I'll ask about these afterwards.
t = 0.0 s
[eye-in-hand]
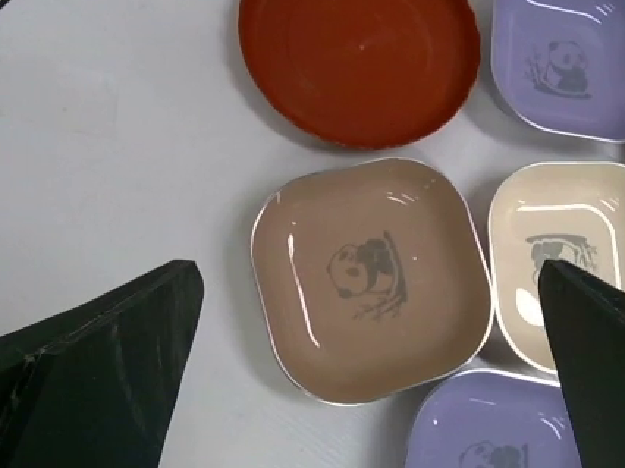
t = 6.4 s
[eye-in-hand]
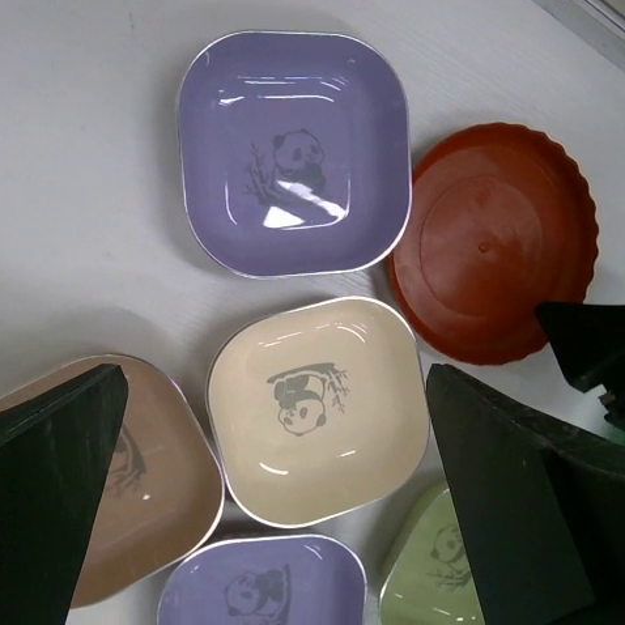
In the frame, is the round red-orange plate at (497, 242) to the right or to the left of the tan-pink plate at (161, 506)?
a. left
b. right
b

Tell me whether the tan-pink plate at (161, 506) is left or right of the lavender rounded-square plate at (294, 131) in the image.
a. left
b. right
a

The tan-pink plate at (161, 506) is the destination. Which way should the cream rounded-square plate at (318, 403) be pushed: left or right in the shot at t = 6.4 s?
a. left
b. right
a

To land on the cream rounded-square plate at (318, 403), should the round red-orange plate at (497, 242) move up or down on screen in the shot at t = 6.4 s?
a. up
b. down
b

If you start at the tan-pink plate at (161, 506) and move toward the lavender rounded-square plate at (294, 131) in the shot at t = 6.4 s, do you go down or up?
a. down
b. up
b

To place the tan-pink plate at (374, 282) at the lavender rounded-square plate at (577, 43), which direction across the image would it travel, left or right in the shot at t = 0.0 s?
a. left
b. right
b

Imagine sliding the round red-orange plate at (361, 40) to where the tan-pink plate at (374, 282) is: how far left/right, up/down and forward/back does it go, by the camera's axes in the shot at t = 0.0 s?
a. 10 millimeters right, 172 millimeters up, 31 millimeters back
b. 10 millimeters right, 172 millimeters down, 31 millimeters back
b

